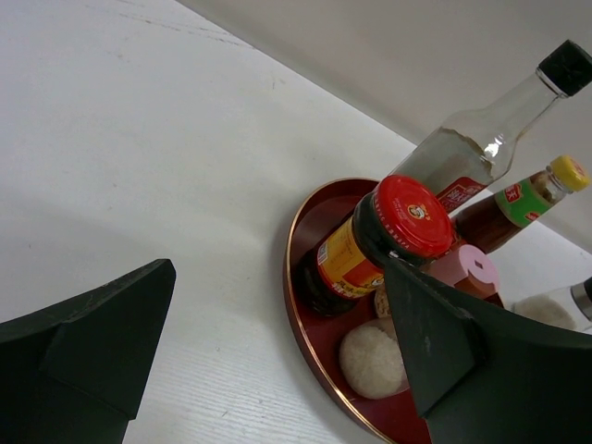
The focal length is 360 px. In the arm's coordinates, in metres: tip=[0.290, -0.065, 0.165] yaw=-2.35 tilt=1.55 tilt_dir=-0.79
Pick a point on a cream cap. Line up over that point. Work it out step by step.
Cream cap: at (371, 360)
Going straight down, the gripper lands at: (178, 368)
Gap right in the image: about 0.149 m
Gap up in the image: about 0.020 m
Image right, in the arm's axes = (cos(yaw), sin(yaw)) = (cos(-2.35), sin(-2.35)) = (-0.703, -0.711)
Image up, in the arm's axes = (-sin(yaw), cos(yaw)) = (0.711, -0.703)
Move = gap right * image right + gap up * image up = 0.149 * (-0.703, -0.711) + 0.020 * (0.711, -0.703) = (-0.091, -0.120) m
Goal = tip + move = (0.290, -0.065) + (-0.091, -0.120) = (0.199, -0.185) m
Distance to move = sqrt((-0.091)^2 + (-0.120)^2) = 0.151 m
Lined up to begin with (within 0.02 m)? 0.151 >= 0.02, so no
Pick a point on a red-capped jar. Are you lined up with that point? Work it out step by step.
Red-capped jar: at (412, 217)
Going straight down, the gripper lands at: (178, 368)
Gap right in the image: about 0.109 m
Gap up in the image: about 0.079 m
Image right, in the arm's axes = (cos(yaw), sin(yaw)) = (cos(-2.35), sin(-2.35)) = (-0.703, -0.711)
Image up, in the arm's axes = (-sin(yaw), cos(yaw)) = (0.711, -0.703)
Move = gap right * image right + gap up * image up = 0.109 * (-0.703, -0.711) + 0.079 * (0.711, -0.703) = (-0.020, -0.133) m
Goal = tip + move = (0.290, -0.065) + (-0.020, -0.133) = (0.270, -0.198) m
Distance to move = sqrt((-0.020)^2 + (-0.133)^2) = 0.134 m
Lined up (within 0.02 m)? 0.134 >= 0.02, so no
